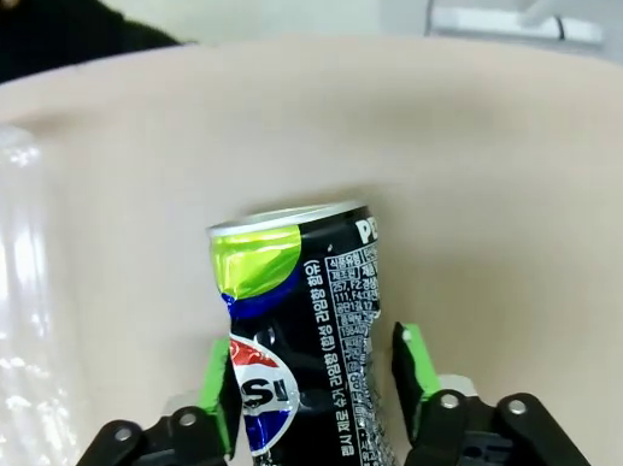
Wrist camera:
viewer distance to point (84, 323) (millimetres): 169
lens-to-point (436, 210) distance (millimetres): 152
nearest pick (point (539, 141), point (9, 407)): point (539, 141)
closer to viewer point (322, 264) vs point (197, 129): point (322, 264)
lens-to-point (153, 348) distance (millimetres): 167
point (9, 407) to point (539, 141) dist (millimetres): 280
